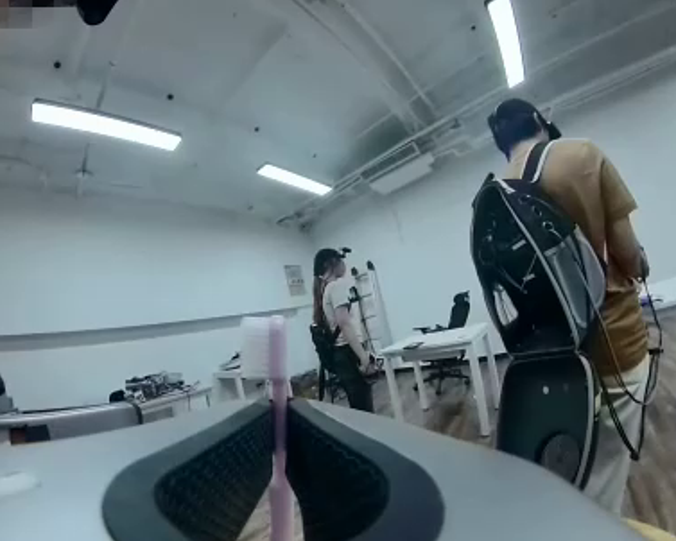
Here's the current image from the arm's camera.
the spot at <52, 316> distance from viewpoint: 5.8 feet
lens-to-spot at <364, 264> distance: 15.0 feet
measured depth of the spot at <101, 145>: 6.5 feet
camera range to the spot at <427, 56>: 8.4 feet
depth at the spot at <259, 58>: 6.6 feet
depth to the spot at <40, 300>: 5.6 feet
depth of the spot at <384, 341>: 13.8 feet
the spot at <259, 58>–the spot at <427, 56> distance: 6.0 feet
